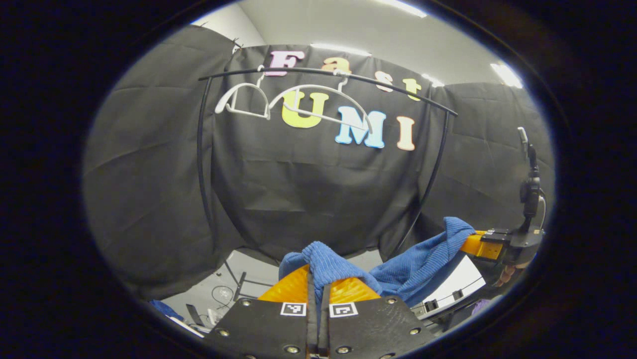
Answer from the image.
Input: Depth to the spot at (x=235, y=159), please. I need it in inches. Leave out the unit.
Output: 43.2
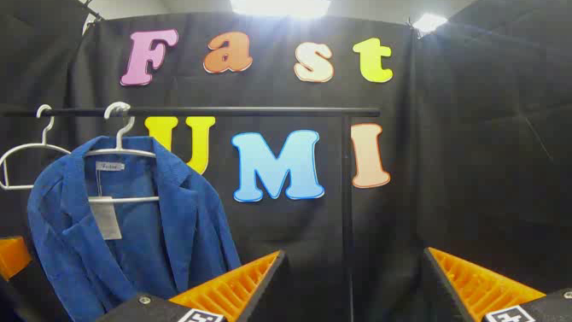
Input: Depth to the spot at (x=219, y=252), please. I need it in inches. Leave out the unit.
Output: 20.8
